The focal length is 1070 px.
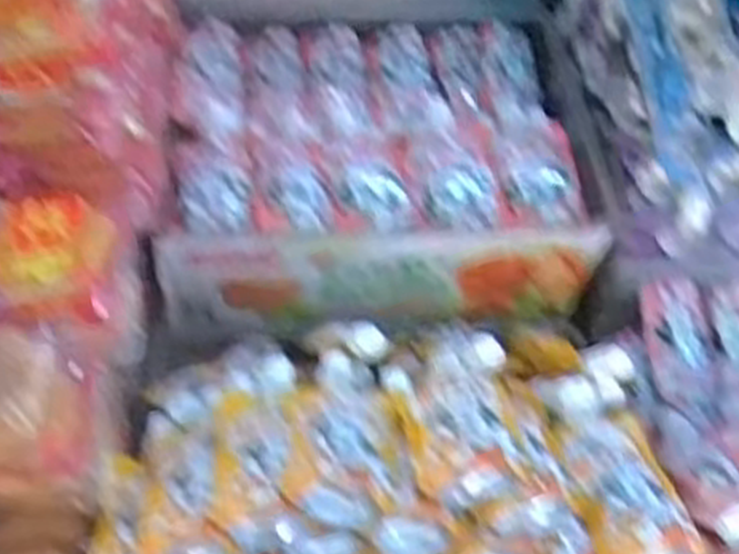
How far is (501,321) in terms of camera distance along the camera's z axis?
72.7 centimetres

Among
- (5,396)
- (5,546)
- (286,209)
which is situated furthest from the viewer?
(286,209)

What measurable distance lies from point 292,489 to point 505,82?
15.77 inches

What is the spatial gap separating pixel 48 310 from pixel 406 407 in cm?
19.8

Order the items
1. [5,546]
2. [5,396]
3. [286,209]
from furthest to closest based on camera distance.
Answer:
[286,209] → [5,546] → [5,396]

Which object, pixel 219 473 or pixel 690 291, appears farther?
pixel 690 291

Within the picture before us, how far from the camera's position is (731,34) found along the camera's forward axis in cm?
62.8

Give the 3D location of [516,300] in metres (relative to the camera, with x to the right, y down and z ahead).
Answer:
(0.103, 0.017, 0.754)

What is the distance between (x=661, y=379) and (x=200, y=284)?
30.9cm

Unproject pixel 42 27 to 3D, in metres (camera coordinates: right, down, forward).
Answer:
(-0.163, -0.124, 0.533)

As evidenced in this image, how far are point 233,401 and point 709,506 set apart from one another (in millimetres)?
272

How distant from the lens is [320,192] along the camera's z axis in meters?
0.697

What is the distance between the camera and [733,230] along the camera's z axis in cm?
76.2

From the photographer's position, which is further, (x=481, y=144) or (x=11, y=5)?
(x=481, y=144)

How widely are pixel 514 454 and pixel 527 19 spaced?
436 mm

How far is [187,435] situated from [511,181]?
271 mm

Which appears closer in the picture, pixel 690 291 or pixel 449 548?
pixel 449 548

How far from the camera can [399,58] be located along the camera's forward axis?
0.828 metres

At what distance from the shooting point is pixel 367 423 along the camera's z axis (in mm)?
579

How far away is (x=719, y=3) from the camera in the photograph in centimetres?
62.3

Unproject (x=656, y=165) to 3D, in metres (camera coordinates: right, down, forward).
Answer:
(0.185, -0.072, 0.695)

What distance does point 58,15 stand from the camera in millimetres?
531

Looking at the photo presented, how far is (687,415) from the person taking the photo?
27.51 inches
